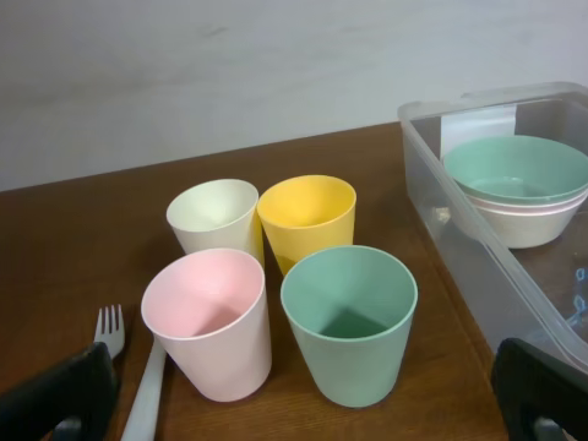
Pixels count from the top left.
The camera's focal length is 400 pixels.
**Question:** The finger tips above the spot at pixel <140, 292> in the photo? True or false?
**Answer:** false

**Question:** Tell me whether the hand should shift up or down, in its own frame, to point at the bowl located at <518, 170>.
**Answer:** down

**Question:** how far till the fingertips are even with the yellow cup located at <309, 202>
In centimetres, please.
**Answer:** roughly 24.7 centimetres

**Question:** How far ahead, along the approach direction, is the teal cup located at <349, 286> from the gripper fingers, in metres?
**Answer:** roughly 0.151 metres

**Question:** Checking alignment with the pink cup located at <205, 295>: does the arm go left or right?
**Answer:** left

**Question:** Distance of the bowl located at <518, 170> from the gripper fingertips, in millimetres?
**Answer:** roughly 380 millimetres

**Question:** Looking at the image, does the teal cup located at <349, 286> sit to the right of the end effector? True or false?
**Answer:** true

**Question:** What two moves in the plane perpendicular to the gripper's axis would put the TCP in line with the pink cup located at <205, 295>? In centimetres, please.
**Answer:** 7.3 centimetres left, 10.0 centimetres down

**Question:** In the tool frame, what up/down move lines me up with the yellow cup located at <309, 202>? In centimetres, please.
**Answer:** 6.5 centimetres down

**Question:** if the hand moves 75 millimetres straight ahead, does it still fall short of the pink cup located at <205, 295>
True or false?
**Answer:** true

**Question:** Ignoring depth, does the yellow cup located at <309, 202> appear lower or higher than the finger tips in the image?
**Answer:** higher

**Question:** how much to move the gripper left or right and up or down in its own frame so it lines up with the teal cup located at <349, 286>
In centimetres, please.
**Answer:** 2.8 centimetres right, 8.5 centimetres down

